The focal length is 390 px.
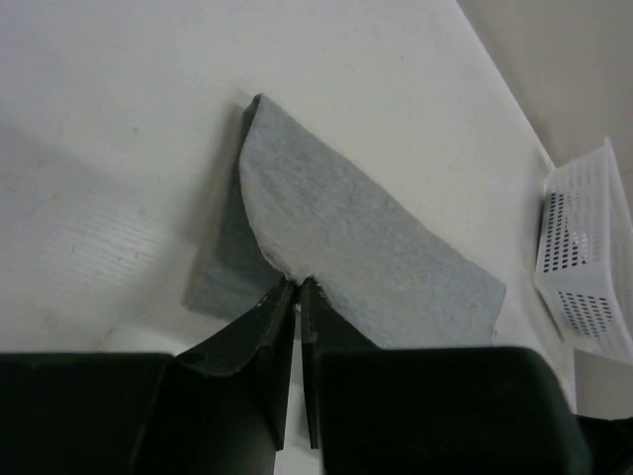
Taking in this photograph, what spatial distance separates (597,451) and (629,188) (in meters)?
0.683

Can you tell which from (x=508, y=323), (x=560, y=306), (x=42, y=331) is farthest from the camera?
(x=560, y=306)

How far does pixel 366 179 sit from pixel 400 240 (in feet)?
0.195

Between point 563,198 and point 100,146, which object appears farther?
point 563,198

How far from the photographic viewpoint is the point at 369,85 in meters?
0.345

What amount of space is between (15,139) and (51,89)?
0.093ft

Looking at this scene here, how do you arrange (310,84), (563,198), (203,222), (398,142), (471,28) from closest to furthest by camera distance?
(203,222), (310,84), (398,142), (471,28), (563,198)

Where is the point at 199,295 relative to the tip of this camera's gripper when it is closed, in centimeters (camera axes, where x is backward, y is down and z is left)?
(-5.5, 1.1, 5.4)

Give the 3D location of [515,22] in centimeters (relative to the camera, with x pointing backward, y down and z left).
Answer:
(-56.2, -32.5, -30.5)

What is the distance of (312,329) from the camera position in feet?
0.301

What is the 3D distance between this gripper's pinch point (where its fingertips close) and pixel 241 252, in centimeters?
8.3

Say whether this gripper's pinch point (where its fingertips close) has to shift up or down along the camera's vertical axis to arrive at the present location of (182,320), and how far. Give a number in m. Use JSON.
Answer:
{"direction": "down", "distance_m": 0.023}

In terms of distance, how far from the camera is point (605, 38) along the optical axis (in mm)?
558

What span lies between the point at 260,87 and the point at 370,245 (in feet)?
0.450

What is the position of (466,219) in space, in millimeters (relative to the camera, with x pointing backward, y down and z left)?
(-456, -28, -187)

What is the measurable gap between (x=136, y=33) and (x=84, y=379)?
0.218 m

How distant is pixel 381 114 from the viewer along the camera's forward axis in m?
0.353

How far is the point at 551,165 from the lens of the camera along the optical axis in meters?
0.777

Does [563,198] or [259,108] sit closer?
[259,108]

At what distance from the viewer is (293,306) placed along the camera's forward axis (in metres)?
0.110

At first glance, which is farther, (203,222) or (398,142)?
(398,142)

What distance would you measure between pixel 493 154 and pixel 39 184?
55.0cm

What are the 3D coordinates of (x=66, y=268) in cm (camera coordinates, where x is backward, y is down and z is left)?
(-16.4, 1.1, 10.4)

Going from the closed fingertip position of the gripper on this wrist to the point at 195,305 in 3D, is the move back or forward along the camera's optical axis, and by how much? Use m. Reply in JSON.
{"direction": "forward", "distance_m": 0.053}

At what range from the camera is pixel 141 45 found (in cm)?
20.0

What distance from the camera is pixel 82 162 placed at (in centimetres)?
17.3

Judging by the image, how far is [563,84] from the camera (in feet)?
2.125
